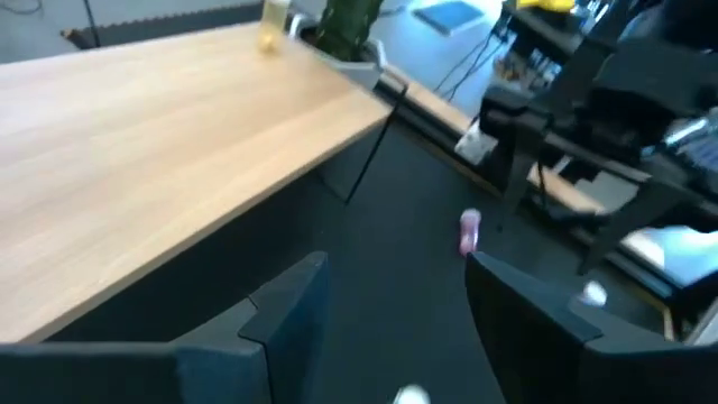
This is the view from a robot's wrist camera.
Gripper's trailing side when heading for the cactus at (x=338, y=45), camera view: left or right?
Right
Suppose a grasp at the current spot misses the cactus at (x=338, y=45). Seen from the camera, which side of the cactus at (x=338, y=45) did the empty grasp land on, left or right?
Right
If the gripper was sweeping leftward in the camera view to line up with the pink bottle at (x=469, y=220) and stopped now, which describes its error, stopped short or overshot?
Overshot
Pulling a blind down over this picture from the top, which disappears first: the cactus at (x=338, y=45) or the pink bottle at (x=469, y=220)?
The cactus
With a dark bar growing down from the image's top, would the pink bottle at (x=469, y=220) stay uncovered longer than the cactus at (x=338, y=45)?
Yes
